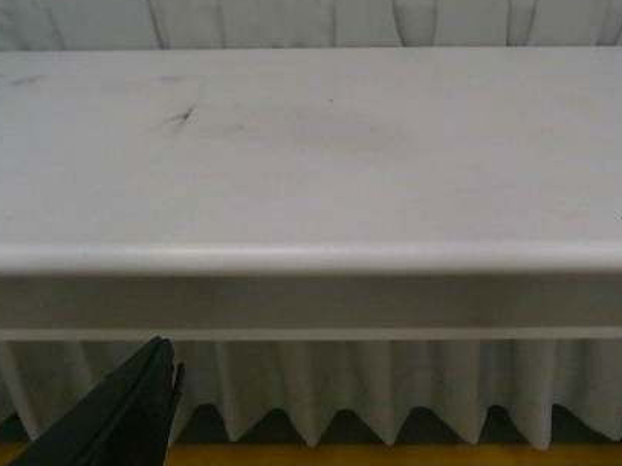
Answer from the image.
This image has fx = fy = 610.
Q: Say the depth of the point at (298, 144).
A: 0.532 metres
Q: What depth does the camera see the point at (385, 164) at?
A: 0.501 metres
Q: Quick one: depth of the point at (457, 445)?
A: 0.946 metres
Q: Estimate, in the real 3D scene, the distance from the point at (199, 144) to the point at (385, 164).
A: 0.166 metres
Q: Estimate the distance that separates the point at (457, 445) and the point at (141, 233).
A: 0.697 metres
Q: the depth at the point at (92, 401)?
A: 0.085 metres
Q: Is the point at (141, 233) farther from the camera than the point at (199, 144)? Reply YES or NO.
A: NO
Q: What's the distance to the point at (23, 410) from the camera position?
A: 0.956 metres
